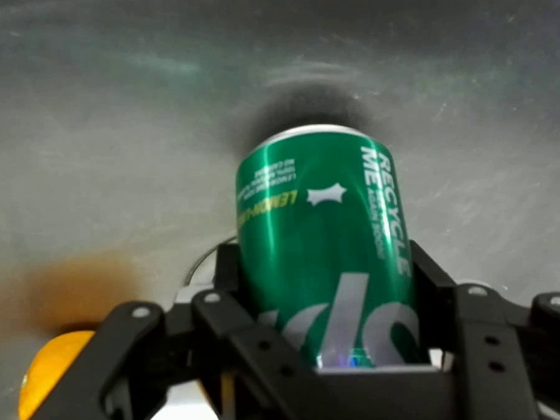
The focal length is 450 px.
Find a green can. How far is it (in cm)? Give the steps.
Pixel: (321, 224)
Opposite edges: (242, 259), (407, 237)
Apparent size = √((407 − 242)² + (259 − 237)²) = 166 px
Physical size ≈ 5.2 cm
Depth = focal length × physical size ÷ apparent size = 450 × 5.2 ÷ 166 = 14.1 cm
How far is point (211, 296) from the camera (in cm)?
12.4
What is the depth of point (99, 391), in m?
0.089
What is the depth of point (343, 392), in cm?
8.9
